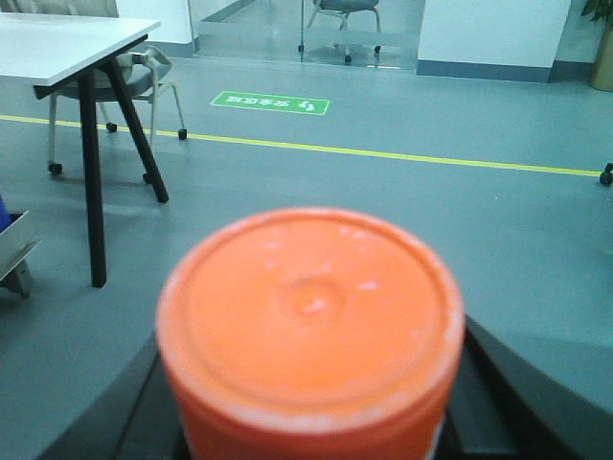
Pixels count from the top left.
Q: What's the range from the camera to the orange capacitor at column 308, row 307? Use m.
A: 0.079 m.
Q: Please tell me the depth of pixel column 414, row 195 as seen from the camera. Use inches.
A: 83.7 in.
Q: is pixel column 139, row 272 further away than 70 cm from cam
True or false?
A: True.
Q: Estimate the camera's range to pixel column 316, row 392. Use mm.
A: 68 mm.
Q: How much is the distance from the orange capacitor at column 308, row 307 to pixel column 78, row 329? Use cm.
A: 154.7 cm.
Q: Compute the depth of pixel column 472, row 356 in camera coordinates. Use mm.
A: 95 mm.
